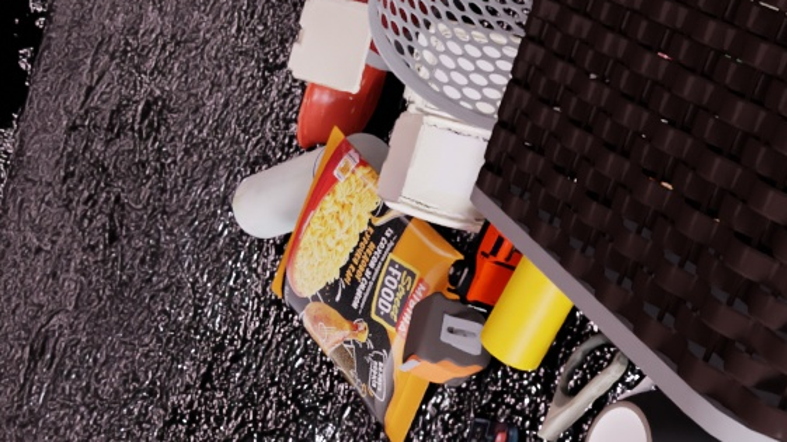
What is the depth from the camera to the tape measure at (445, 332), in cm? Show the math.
Edges: (401, 356), (491, 356)
Real size parallel to the image plane ~ 6.2 cm
Size in pixels = 491 - 401 = 90 px
Focal length ~ 1290 px
Depth = focal length * real size / size in pixels = 1290 * 6.2 / 90 = 88.9 cm
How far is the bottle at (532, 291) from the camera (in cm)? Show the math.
Edges: (524, 233), (503, 364)
Real size parallel to the image plane ~ 8.4 cm
Size in pixels = sqrt((524 - 503)**2 + (364 - 233)**2) = 133 px
Depth = focal length * real size / size in pixels = 1290 * 8.4 / 133 = 81.5 cm
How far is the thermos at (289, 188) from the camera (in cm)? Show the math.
Edges: (233, 216), (387, 153)
Real size parallel to the image plane ~ 15.4 cm
Size in pixels = sqrt((387 - 233)**2 + (216 - 153)**2) = 166 px
Depth = focal length * real size / size in pixels = 1290 * 15.4 / 166 = 119.7 cm
